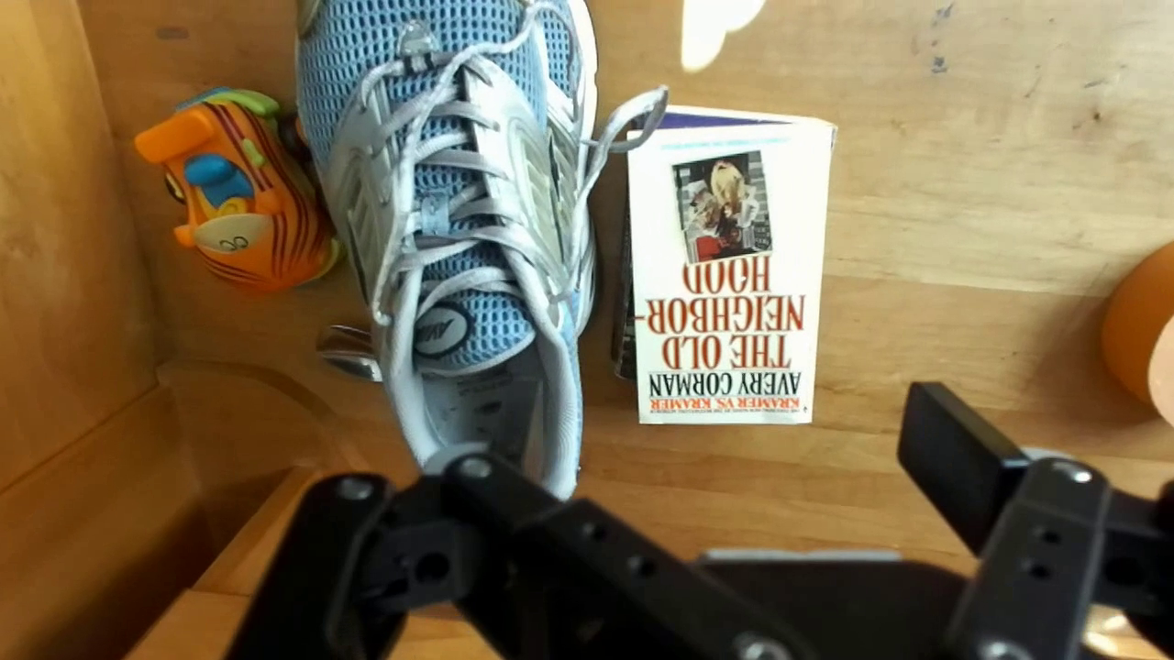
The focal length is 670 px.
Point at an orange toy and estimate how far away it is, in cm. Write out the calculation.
Pixel: (274, 220)
Edge pixels: (197, 99), (283, 288)
Size in pixels = √((283 − 197)² + (288 − 99)²) = 208 px
Actual size ≈ 11.3 cm
Distance from the camera = focal length × actual size / size in pixels = 670 × 11.3 / 208 = 36.4 cm
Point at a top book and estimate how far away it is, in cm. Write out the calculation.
Pixel: (729, 284)
Edge pixels: (709, 423), (734, 111)
Size in pixels = √((734 − 709)² + (423 − 111)²) = 313 px
Actual size ≈ 18.4 cm
Distance from the camera = focal length × actual size / size in pixels = 670 × 18.4 / 313 = 39.4 cm
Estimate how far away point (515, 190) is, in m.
0.24
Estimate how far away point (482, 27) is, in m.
0.24
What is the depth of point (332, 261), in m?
0.42
